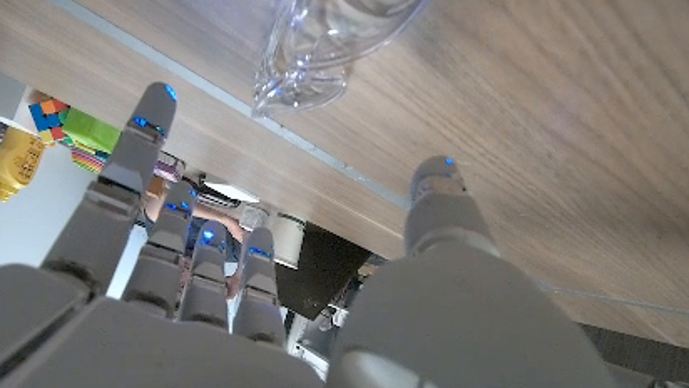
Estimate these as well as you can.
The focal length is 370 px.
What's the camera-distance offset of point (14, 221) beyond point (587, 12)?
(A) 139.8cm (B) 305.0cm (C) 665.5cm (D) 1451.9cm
(A)
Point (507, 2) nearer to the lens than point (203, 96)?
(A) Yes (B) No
(A)
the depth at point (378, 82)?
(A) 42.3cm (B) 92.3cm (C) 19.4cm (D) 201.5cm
(C)
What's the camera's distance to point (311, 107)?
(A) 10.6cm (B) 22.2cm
(B)
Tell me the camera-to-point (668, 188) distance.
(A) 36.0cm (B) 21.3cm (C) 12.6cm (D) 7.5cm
(B)
